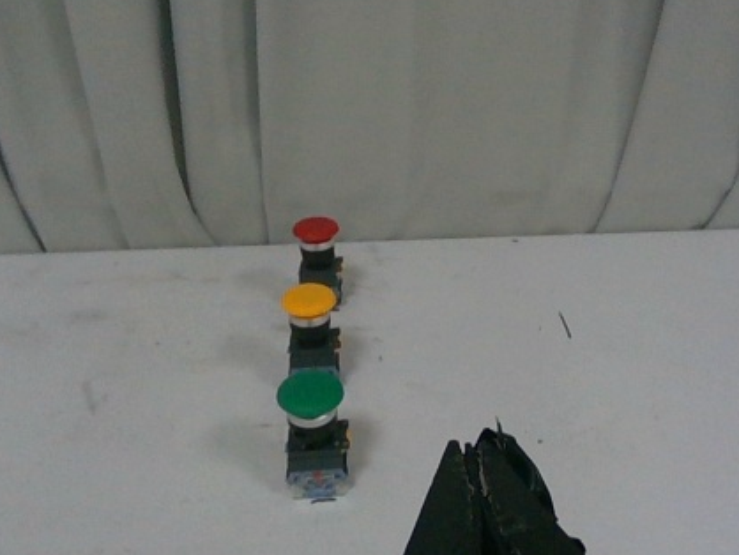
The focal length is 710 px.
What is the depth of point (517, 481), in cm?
8.8
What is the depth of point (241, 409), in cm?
51.2
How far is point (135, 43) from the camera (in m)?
0.579
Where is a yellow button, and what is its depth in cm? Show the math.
Pixel: (306, 301)
Endpoints: (281, 301), (336, 301)
Span in the image = 336 - 281 = 55 px
True span ≈ 3.8 cm
Distance from the camera = focal length * true span / span in the image = 710 * 3.8 / 55 = 49.1 cm
